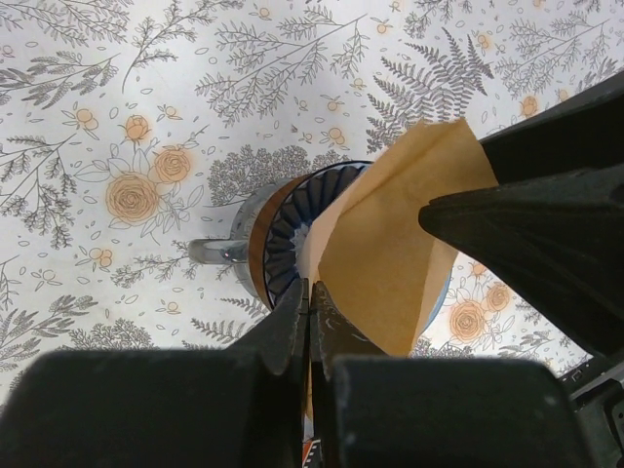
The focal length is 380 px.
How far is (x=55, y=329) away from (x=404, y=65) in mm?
373

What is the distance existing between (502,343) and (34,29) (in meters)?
0.494

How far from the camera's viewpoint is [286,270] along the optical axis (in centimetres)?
19.2

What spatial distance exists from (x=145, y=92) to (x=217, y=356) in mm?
316

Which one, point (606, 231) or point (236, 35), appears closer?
point (606, 231)

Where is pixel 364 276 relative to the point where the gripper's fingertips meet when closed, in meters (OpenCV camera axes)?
(0.023, -0.003, 0.008)

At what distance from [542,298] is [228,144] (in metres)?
0.261

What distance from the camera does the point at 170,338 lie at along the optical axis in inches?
12.25

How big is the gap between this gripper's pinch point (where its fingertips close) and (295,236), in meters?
0.048

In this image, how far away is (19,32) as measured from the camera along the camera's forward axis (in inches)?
11.07

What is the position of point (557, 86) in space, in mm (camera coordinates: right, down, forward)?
(256, -159, 395)

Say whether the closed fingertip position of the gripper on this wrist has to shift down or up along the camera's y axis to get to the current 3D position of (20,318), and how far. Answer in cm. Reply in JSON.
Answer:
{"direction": "down", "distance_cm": 4.2}

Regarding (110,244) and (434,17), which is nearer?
(110,244)

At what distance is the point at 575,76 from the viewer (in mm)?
400

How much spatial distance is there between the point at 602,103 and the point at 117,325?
0.328 m

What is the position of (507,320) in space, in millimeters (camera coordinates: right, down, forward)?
(199, 85, 388)

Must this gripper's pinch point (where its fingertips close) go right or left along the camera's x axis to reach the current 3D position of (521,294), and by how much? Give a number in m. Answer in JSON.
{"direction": "right", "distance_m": 0.076}

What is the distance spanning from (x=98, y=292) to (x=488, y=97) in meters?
0.398

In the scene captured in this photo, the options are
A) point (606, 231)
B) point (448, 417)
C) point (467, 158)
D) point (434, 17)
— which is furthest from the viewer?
point (434, 17)

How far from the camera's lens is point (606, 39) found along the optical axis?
408 millimetres

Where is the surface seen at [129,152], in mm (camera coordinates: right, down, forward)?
(-147, -68, 301)

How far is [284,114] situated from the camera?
32.9 cm

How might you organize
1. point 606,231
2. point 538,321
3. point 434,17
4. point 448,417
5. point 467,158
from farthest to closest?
1. point 538,321
2. point 434,17
3. point 467,158
4. point 606,231
5. point 448,417

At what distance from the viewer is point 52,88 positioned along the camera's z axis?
0.942ft

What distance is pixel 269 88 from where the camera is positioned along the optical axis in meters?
0.326

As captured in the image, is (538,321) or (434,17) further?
(538,321)

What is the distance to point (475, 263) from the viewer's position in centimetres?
37.7
